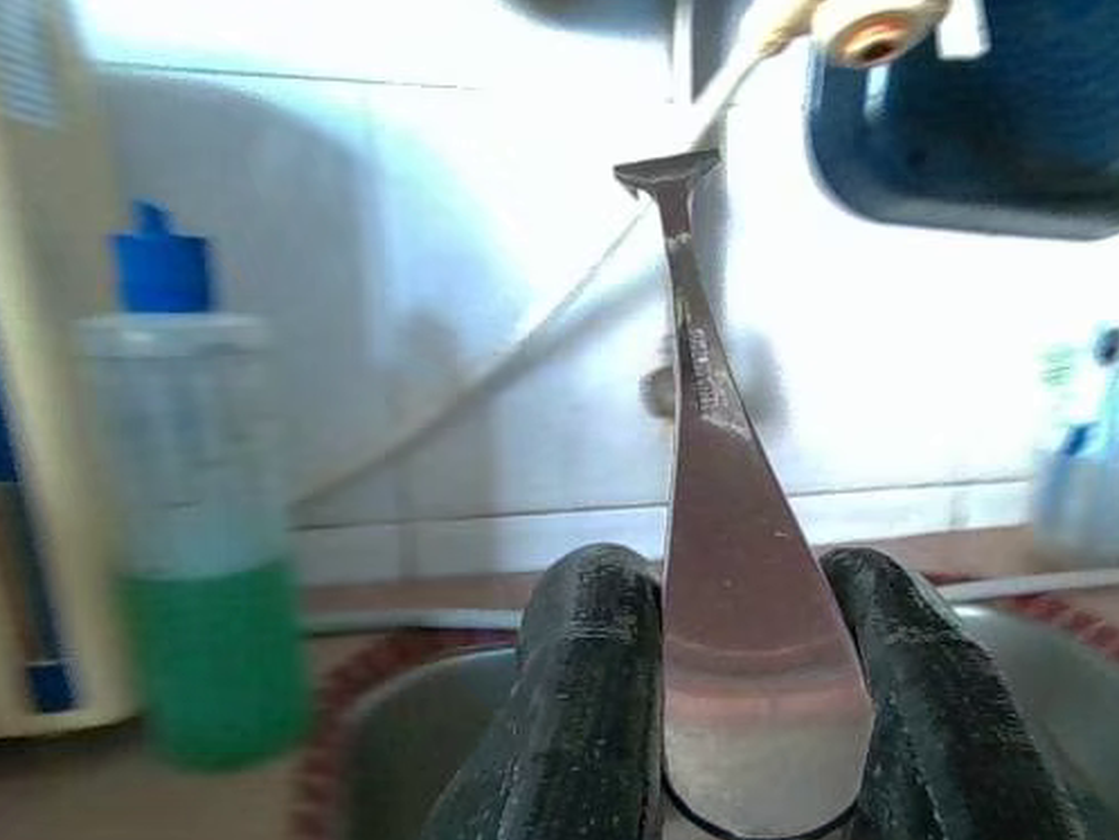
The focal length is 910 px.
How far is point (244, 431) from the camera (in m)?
0.320
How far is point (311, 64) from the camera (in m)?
0.453
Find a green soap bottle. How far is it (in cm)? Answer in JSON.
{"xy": [174, 368], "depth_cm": 29.9}
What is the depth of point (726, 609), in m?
0.087
